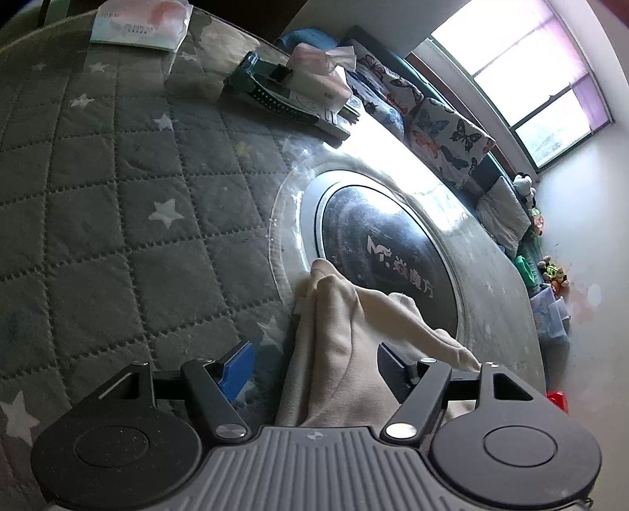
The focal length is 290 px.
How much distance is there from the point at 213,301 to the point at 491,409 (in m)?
0.15

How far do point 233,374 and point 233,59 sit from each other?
0.41m

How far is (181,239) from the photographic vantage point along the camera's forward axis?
0.17m

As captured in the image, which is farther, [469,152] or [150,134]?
[469,152]

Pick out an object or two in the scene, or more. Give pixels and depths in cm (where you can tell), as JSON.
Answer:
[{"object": "round black hotplate", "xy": [385, 244], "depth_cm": 32.1}, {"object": "white packet", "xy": [137, 23]}, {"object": "beige garment", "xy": [337, 353], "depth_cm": 17.8}, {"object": "grey quilted star-pattern cover", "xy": [117, 196], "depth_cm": 15.2}]

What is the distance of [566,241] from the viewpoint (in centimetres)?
198.0

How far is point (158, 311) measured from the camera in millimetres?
143

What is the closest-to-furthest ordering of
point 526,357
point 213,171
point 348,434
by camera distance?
1. point 348,434
2. point 213,171
3. point 526,357

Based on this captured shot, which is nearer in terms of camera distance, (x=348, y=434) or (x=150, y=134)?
(x=348, y=434)

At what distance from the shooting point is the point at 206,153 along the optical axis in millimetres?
214

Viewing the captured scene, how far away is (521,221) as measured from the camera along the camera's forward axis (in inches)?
81.13

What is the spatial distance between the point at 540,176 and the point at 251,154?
3.70 meters

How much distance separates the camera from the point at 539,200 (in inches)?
96.61

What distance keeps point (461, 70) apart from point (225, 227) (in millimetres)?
3034

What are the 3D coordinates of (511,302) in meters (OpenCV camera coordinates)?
(0.436, 0.060, 0.549)

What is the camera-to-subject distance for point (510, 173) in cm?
215.9

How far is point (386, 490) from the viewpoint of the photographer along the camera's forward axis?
0.04 metres

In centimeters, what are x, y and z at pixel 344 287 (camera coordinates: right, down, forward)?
(1.9, 0.8, 20.5)
